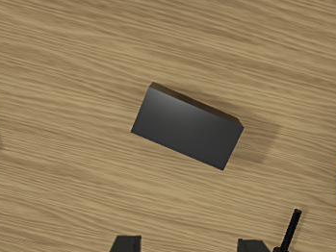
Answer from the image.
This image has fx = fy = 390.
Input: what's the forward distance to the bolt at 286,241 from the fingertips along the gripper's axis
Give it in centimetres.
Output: approx. 13.5 centimetres
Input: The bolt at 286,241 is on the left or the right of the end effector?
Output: right
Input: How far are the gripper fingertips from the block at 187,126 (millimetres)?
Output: approx. 115 millimetres
